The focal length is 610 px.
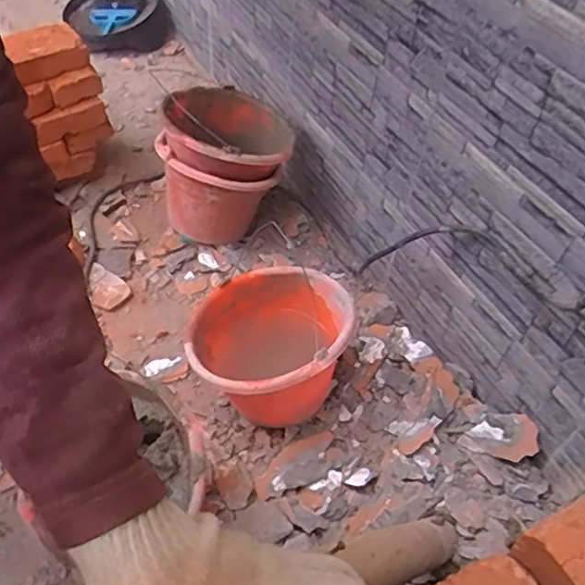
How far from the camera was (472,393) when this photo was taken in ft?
3.212

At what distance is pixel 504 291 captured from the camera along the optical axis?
849 mm

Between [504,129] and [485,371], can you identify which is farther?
[485,371]

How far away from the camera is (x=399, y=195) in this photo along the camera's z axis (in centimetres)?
100.2

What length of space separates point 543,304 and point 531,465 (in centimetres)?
26.6

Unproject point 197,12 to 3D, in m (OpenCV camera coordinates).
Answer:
(-0.241, -0.711, 1.535)

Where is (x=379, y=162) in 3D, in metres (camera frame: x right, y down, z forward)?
(0.145, -0.216, 1.019)

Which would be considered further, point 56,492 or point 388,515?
point 388,515

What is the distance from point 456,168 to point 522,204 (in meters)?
0.119

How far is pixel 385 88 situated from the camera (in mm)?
932

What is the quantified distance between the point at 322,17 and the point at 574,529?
872mm

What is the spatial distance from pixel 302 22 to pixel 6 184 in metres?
0.932

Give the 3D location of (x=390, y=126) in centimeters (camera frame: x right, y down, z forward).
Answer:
(15.2, -25.9, 95.9)

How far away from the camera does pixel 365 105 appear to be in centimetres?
99.8

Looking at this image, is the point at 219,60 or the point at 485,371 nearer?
the point at 485,371

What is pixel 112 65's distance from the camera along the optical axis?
5.355 ft

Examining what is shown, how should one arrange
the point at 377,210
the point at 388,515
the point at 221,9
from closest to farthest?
the point at 388,515
the point at 377,210
the point at 221,9

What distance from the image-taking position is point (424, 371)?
102.2 centimetres

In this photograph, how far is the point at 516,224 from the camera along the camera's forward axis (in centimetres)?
78.9

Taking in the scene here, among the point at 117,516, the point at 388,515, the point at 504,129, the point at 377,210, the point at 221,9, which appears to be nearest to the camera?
the point at 117,516

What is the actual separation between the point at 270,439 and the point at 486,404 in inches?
13.35

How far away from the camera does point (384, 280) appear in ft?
3.723

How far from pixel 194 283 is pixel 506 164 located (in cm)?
60.6
